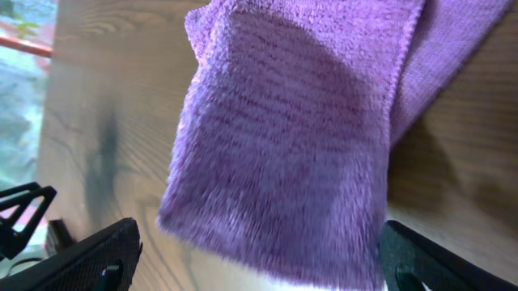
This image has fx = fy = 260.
To line up with the purple cloth seen at <308, 92>, the gripper must shift right.
The purple cloth seen at <308, 92> has a depth from the camera of 12.7 cm.
To face the purple cloth seen at <308, 92> head-on, the arm should shift in its camera frame up.
